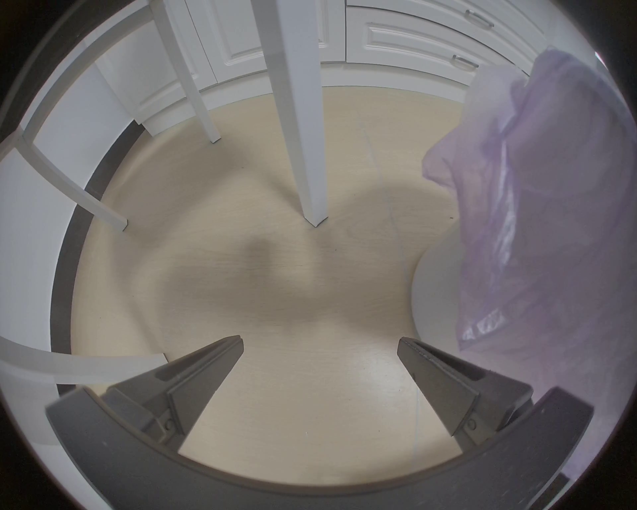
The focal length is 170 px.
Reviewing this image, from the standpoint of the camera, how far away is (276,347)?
192 mm

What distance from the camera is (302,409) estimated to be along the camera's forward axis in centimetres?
16.3

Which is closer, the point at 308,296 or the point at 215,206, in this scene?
the point at 308,296

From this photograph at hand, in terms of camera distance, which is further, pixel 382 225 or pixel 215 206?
pixel 215 206

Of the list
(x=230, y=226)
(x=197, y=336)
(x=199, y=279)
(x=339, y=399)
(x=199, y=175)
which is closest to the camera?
(x=339, y=399)

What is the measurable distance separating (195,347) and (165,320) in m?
0.08

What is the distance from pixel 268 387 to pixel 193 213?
1.013ft

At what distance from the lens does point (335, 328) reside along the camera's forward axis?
19.6 centimetres

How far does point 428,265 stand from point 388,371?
0.456 ft

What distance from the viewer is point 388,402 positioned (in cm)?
16.0

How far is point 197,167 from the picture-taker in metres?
0.32

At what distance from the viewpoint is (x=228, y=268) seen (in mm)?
230

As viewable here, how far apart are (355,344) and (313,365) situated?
5.6cm

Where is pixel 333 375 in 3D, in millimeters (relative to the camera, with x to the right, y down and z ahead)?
(17, 141, 177)

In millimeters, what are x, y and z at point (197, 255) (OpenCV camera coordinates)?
(-193, -1, 241)

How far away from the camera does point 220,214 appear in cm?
26.4

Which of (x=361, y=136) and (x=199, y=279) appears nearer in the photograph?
(x=199, y=279)

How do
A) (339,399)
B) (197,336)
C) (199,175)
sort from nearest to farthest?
(339,399), (197,336), (199,175)

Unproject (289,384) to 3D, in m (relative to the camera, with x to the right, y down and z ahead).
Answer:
(-0.035, 0.155, 0.176)

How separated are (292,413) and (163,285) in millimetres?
279

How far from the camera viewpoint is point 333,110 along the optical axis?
13.97 inches

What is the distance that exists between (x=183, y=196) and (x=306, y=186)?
29.9 cm

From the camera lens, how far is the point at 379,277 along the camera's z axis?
0.697ft
